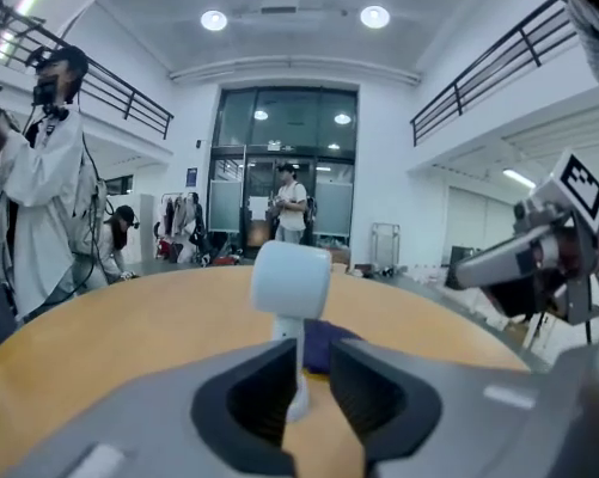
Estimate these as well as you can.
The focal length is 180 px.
1. Give the depth of the point @ 292,276 relative to the camera.
0.13 m
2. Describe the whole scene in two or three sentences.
A gripper is over a rounded tan tabletop in a bright, white-walled hall with a tall glass entrance and railed upper levels on both sides. Several people are in the room, and clothes hang on a rack near the back. Part of another device with a black-and-white square marker is visible on the right.
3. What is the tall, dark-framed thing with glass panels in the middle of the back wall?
It is a glass entrance with doors and windows above them.
4. Out of the surface at 281,294 and the surface at 398,195, which is closer in?
the surface at 281,294
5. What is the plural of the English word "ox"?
Oxen
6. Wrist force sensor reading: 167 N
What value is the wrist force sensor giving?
167 N
7. Range to the surface at 285,95?
3.60 m
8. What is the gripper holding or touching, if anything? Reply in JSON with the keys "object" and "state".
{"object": "white object with a wide, rounded top and a narrow stem", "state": "between the jaws, but contact is unclear"}
9. How much distance separates the camera from the surface at 353,164?
3.68 m
